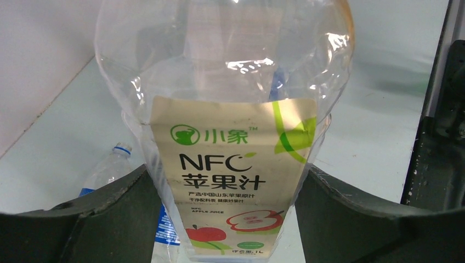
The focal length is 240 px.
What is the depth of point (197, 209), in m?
0.11
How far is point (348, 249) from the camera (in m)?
0.07
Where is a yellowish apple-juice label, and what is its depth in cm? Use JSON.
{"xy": [233, 145], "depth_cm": 8.3}
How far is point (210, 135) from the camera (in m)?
0.08
